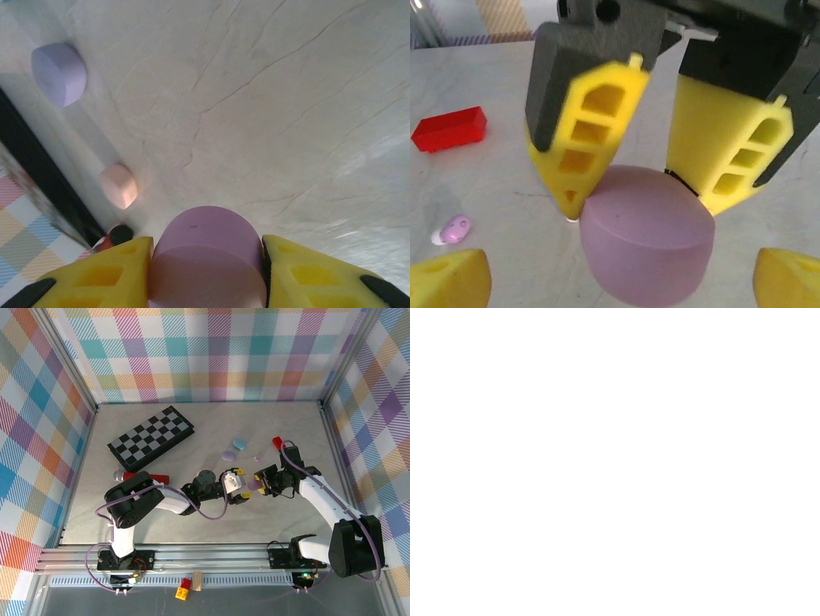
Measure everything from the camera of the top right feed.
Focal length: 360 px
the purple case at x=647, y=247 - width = 4.2 cm
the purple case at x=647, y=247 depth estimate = 9.9 cm
